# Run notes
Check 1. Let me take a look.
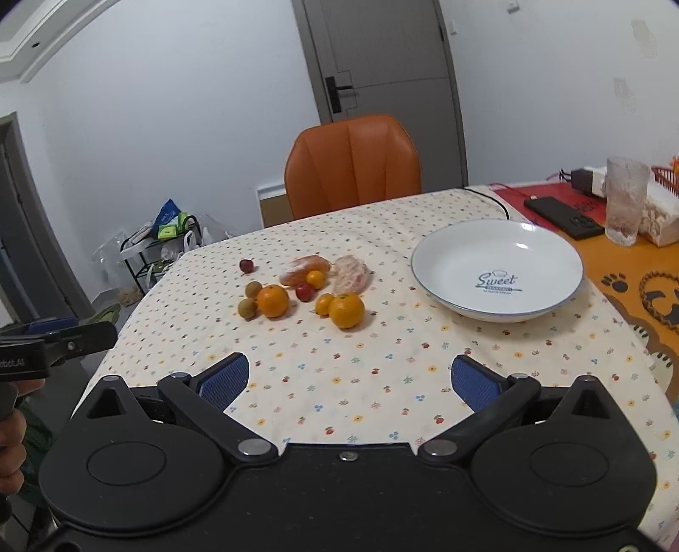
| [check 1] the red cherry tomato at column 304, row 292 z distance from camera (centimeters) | 41 |
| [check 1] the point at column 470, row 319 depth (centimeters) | 32 |
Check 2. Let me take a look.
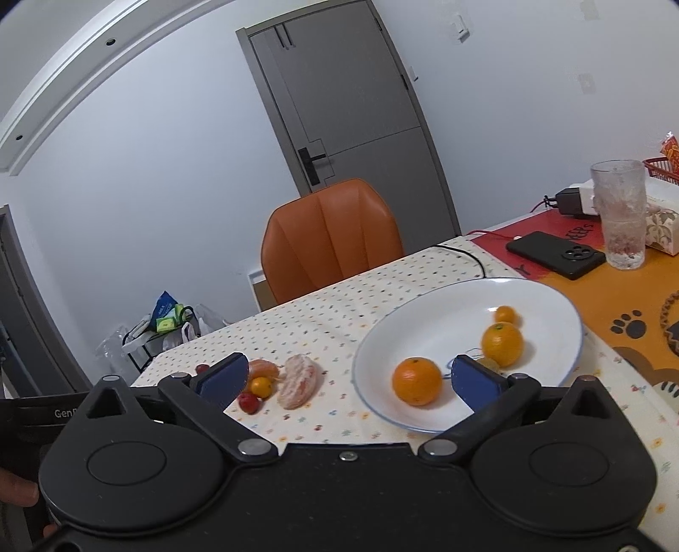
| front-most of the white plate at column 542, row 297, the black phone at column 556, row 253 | white plate |
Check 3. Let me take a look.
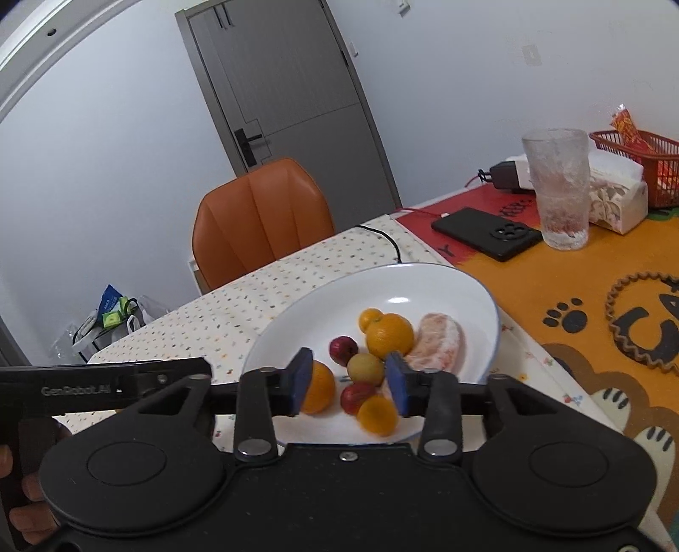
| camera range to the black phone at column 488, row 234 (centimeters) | 37 |
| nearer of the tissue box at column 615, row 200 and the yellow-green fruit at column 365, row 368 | yellow-green fruit |
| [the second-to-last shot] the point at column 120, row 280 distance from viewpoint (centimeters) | 194 |
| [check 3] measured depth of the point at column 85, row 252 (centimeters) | 161 |
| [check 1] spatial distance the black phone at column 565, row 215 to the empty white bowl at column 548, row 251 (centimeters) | 17 |
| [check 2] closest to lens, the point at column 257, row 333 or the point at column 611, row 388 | point at column 611, row 388 |
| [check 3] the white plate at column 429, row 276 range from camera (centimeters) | 29 |
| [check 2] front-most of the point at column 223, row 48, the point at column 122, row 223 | point at column 223, row 48 |
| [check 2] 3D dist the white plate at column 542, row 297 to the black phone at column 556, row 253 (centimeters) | 16 |
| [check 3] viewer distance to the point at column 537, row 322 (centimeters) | 23 |
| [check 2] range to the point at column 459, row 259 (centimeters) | 51 |
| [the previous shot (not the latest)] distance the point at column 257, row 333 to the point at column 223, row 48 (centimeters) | 197 |
